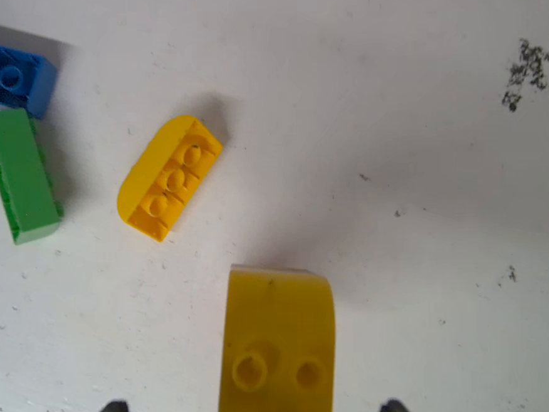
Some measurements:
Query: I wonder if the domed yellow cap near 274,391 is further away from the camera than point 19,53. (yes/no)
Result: no
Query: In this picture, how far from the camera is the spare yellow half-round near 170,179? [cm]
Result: about 23.4 cm
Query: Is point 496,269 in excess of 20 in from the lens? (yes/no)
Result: no
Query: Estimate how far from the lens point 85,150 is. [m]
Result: about 0.250 m
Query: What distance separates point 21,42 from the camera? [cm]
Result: about 25.2 cm
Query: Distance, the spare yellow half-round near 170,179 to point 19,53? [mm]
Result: about 112 mm
